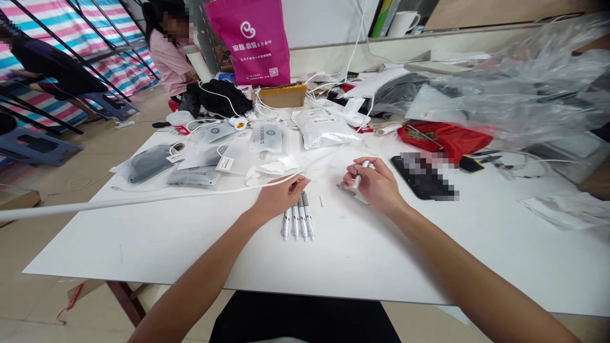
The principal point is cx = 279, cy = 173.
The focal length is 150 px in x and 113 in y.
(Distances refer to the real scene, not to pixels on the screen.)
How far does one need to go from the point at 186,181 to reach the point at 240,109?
42.8 centimetres

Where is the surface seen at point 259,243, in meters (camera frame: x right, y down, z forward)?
(-0.041, 0.193, 0.309)

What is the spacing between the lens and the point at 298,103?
64.0cm

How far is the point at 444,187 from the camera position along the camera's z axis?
1.223 feet

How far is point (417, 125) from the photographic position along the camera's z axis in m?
0.471

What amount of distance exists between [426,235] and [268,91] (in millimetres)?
705

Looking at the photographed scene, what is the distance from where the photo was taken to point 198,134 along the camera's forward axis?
21.60 inches

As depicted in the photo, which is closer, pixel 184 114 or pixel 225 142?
pixel 225 142

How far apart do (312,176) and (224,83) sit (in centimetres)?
62.3

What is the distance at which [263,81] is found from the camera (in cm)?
75.7

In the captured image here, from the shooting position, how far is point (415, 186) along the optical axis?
1.330 ft

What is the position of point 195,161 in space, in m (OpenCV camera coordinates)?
(-0.256, -0.050, 0.456)

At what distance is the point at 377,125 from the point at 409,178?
0.269m

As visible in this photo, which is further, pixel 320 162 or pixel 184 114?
pixel 184 114

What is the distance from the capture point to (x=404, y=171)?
0.415 m

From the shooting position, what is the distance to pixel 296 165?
0.426 metres

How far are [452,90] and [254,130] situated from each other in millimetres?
677

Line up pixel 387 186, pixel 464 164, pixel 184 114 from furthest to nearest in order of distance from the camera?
1. pixel 184 114
2. pixel 464 164
3. pixel 387 186

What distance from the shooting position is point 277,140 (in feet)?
1.574

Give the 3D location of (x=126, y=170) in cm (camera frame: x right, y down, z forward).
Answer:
(-45.4, -1.4, 44.3)

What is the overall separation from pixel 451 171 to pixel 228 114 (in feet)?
2.399

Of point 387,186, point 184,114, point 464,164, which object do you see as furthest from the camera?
point 184,114
